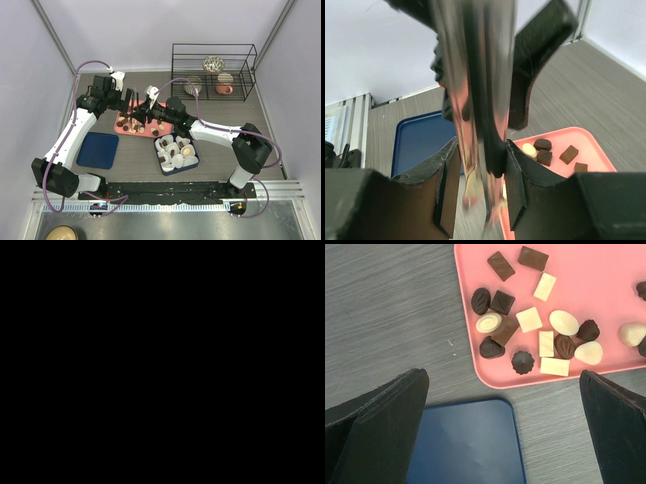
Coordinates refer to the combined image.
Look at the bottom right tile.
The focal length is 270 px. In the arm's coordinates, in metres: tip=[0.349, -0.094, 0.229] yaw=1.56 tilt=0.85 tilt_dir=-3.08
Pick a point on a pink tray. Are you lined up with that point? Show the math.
Pink tray: pixel (596, 254)
Spot straight below the gripper: (517, 353)
Error right in the image ≈ 0.103 m
Error up in the image ≈ 0.128 m
Image right, in the arm's axes = (cos(yaw), sin(yaw)) = (cos(1.56), sin(1.56)) = (0.011, 1.000)
Image up, in the arm's axes = (-sin(yaw), cos(yaw)) = (-1.000, 0.011)
Move = error right × image right + error up × image up = 0.103 × (0.011, 1.000) + 0.128 × (-1.000, 0.011) = (-0.127, 0.104) m
Target = tip + move = (0.349, -0.094) + (-0.127, 0.104) = (0.222, 0.010) m
Distance to move = √((-0.127)² + 0.104²) = 0.164 m
Lined up (within 0.02 m)? 0.164 ≥ 0.02, so no
